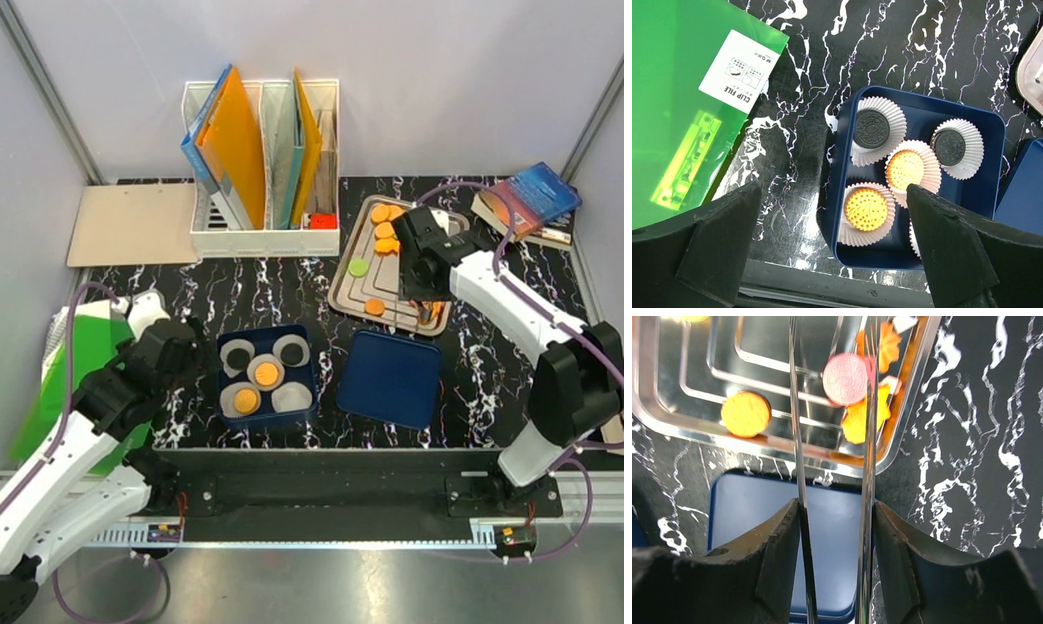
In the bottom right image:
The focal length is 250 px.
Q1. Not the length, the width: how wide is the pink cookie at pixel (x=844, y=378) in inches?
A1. 1.6

